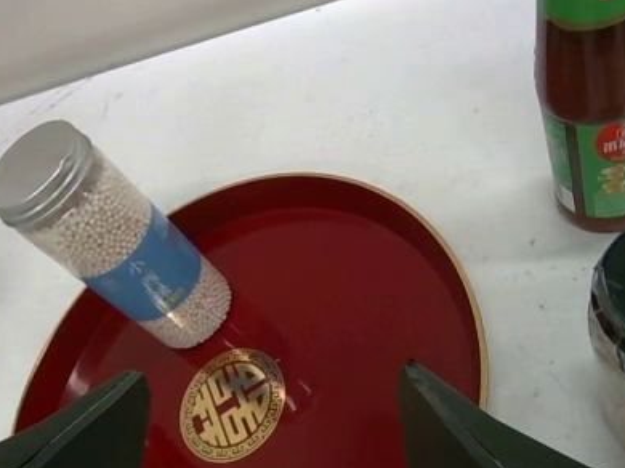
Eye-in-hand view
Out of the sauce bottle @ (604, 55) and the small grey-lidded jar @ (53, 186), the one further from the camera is the small grey-lidded jar.
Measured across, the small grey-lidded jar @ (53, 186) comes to 2.2 inches.
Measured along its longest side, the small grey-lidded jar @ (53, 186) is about 6.1 inches.
